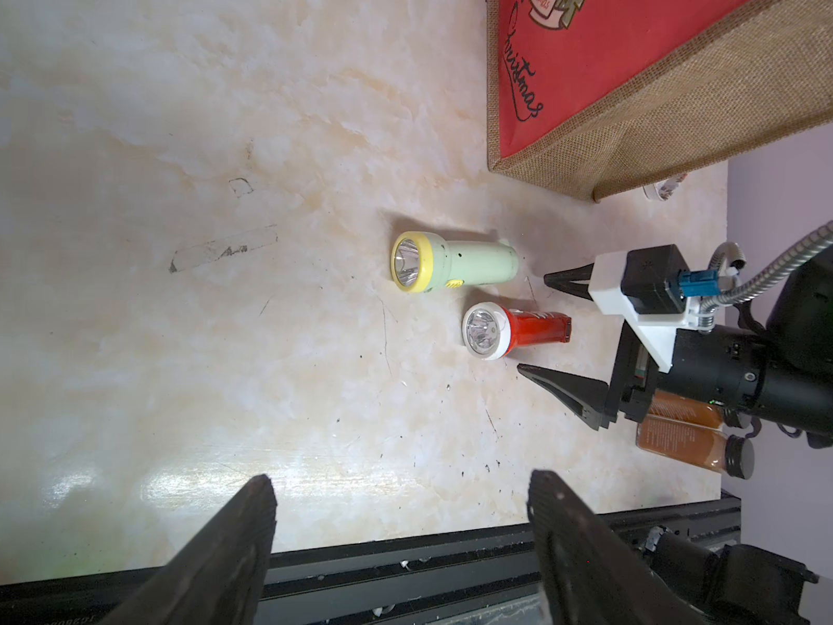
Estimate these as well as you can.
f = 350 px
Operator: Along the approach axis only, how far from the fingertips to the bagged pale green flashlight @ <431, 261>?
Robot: 0.178 meters
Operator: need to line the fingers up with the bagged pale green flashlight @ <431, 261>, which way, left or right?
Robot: Right
